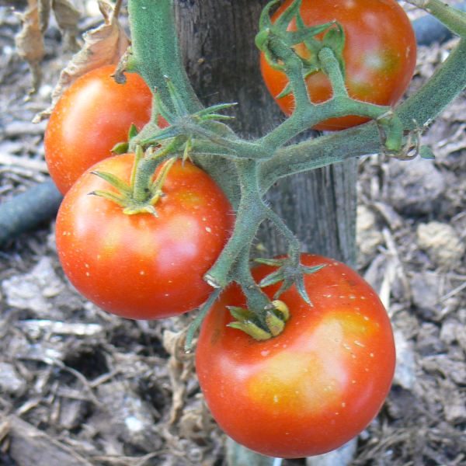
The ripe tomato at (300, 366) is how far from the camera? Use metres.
approximately 0.338 m
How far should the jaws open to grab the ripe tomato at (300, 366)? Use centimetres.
approximately 6.8 cm
